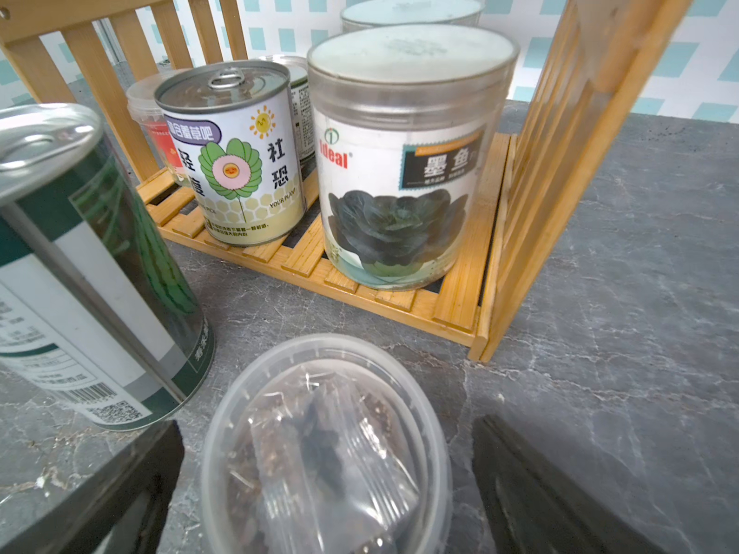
**Question:** How far must the end effector travel sideways and vertically to aim directly at the white-lidded jar near [408, 86]?
1. 1.1 inches right, 3.6 inches up
2. 1.1 inches left, 3.6 inches down
3. 1.1 inches right, 3.6 inches down
4. 1.1 inches left, 3.6 inches up
**Answer:** 1.

**Question:** Where does the green can sit laterally compared with the fingertips?
1. 3.3 inches right
2. 3.3 inches left
**Answer:** 2.

**Question:** fingertips to the green can, forward component along the gripper's pointing direction only?
1. 1.3 inches
2. 0.7 inches
**Answer:** 2.

**Question:** What's the distance to the white-lidded jar near [408, 86] from the camera position?
1. 1.6 inches
2. 7.0 inches
3. 4.3 inches
4. 2.6 inches
**Answer:** 3.

